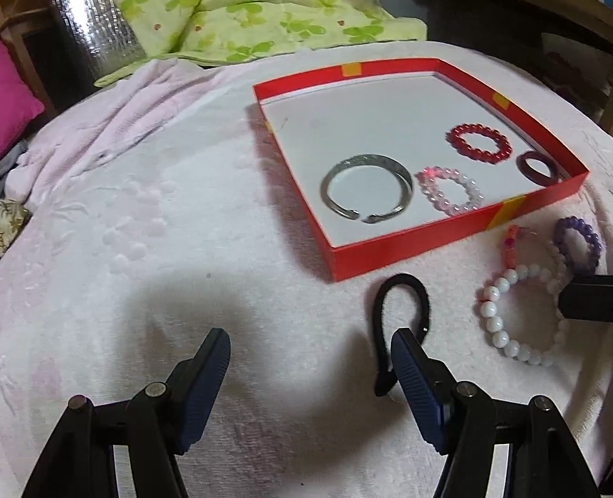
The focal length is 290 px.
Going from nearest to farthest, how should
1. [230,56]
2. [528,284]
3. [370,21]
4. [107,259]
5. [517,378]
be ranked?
[517,378]
[528,284]
[107,259]
[230,56]
[370,21]

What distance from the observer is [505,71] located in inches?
15.14

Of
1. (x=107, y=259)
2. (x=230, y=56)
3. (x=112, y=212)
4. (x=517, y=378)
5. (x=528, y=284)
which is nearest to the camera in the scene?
(x=517, y=378)

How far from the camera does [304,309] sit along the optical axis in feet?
0.528

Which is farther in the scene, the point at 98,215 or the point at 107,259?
the point at 98,215

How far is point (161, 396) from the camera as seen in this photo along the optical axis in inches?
2.69

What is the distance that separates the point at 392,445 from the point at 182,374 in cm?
10.2

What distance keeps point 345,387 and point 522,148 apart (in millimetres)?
279

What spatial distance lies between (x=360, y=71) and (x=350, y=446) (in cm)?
38.3

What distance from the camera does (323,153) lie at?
0.232m

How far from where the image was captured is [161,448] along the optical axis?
0.050 m

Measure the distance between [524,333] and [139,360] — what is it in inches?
9.27

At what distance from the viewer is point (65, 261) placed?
21.6 centimetres

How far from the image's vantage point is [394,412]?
0.390 ft

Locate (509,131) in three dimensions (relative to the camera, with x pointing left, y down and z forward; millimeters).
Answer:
(-222, -132, 237)

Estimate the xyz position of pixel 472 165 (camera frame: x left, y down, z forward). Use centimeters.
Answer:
(-13.9, -7.1, 20.4)

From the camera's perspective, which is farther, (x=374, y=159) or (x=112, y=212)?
(x=112, y=212)

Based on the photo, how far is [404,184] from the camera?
0.197 m

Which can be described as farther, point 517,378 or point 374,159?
point 374,159

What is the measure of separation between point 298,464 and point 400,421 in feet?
0.179

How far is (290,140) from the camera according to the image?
9.91 inches

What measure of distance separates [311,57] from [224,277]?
0.468 meters

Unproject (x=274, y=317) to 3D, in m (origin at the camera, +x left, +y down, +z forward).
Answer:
(0.018, 0.039, 0.160)
